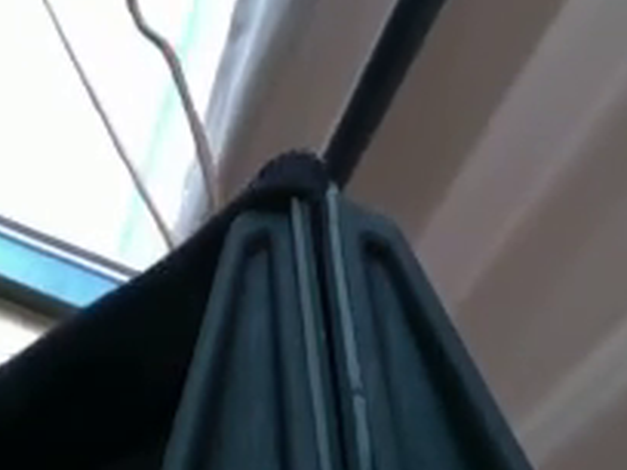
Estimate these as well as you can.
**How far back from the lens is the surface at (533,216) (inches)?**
From where the picture was taken, the surface at (533,216) is about 31.7 in away.

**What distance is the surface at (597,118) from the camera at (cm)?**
The distance between the lens and the surface at (597,118) is 71.0 cm.

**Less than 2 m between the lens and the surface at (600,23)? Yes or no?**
Yes.

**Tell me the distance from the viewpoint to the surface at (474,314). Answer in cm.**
The camera sees the surface at (474,314) at a depth of 92.0 cm.

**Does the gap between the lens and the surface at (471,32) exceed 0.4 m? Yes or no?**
Yes.

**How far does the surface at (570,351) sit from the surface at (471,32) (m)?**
The surface at (471,32) and the surface at (570,351) are 0.368 m apart.

